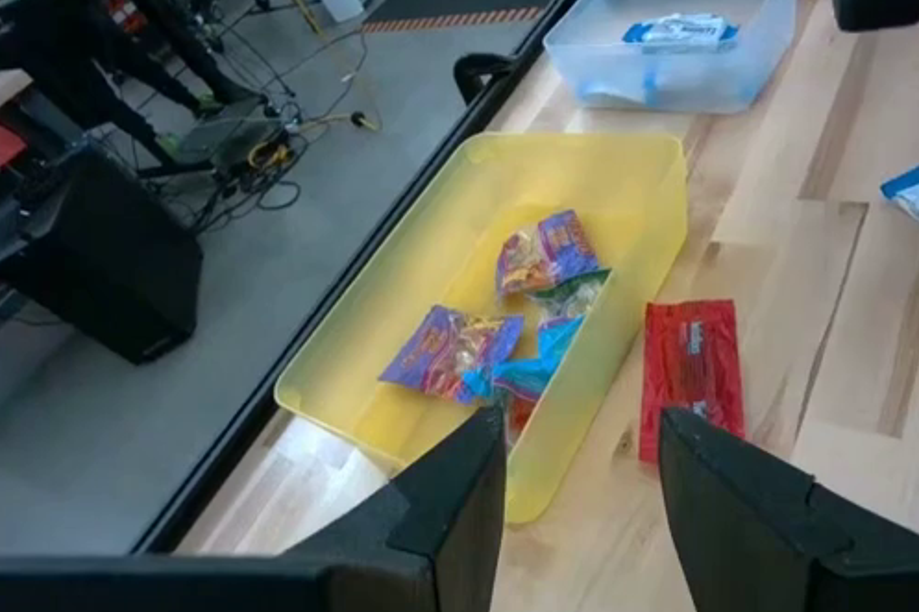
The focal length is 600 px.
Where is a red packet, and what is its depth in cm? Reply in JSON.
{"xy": [690, 350], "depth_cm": 34.6}
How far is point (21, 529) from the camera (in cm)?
188.0
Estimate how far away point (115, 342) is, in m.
2.104
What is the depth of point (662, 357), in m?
0.349
